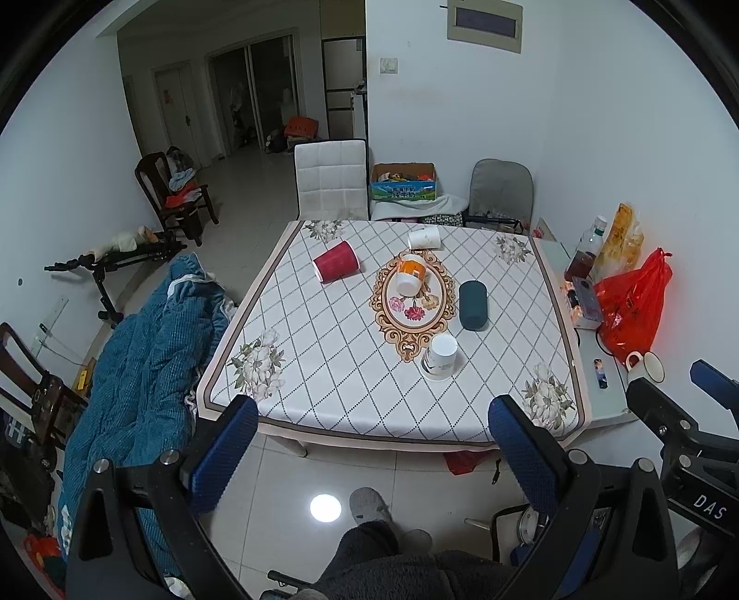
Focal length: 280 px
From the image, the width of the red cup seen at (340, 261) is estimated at 7.7 cm.
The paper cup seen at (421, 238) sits 80.1 cm from the camera.
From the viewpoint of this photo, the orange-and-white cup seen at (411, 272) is 67.8 cm away.
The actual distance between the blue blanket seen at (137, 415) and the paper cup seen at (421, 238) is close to 133.5 cm.
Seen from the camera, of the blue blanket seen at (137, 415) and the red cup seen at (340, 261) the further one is the blue blanket.
